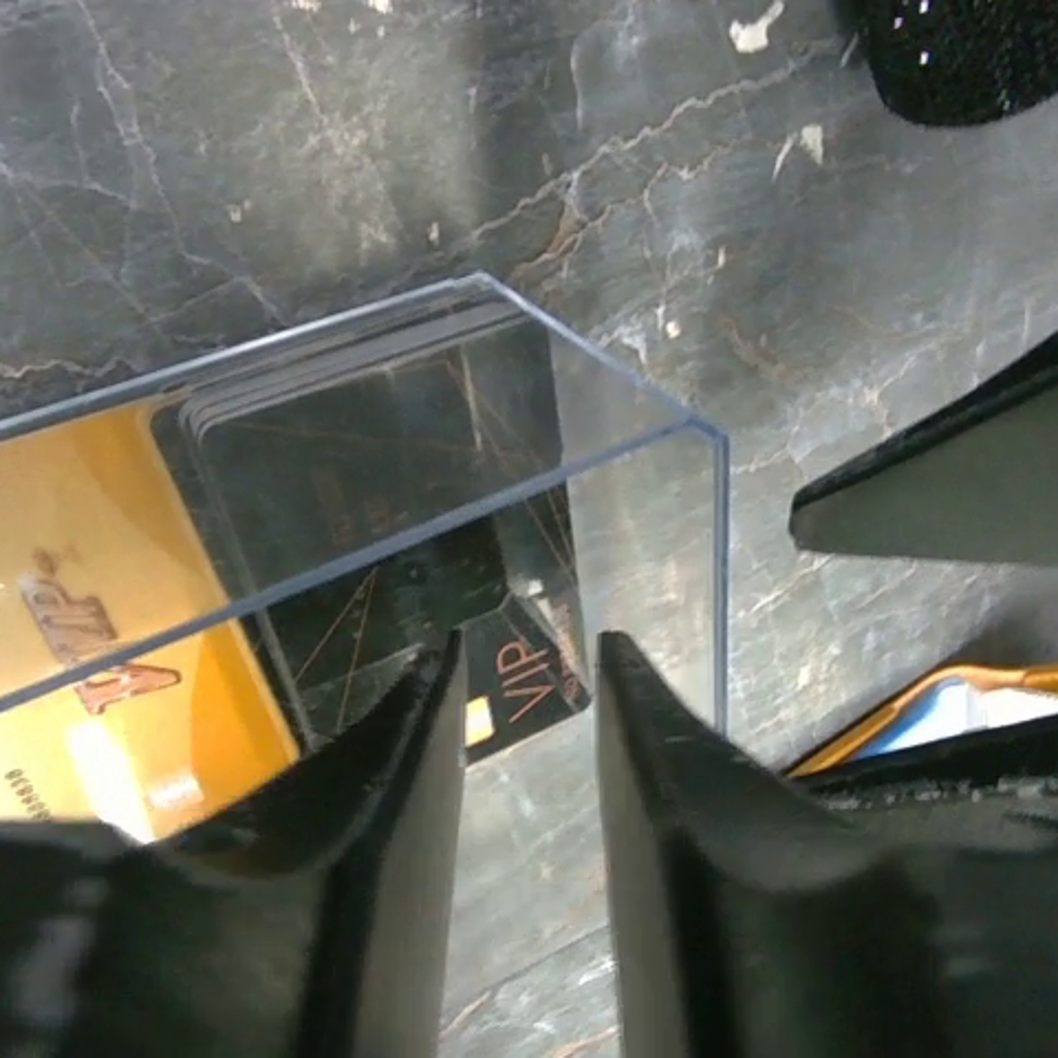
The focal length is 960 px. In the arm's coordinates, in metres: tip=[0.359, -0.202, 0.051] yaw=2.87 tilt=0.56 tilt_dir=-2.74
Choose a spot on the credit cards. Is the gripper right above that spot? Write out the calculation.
Credit cards: pixel (366, 532)
Going straight down, the gripper lands at: (476, 582)
Error right in the picture: about -0.019 m
Error up in the picture: about 0.016 m
Picture right, in the arm's axes = (cos(yaw), sin(yaw)) = (cos(2.87), sin(2.87)) = (-0.963, 0.268)
Picture up, in the arm's axes = (-sin(yaw), cos(yaw)) = (-0.268, -0.963)
Move = error right * picture right + error up * picture up = -0.019 * (-0.963, 0.268) + 0.016 * (-0.268, -0.963) = (0.014, -0.021) m
New position = tip + move = (0.359, -0.202) + (0.014, -0.021) = (0.373, -0.223) m
Distance to move = sqrt(0.014^2 + (-0.021)^2) = 0.025 m
Lined up (within 0.02 m)? 0.025 >= 0.02, so no
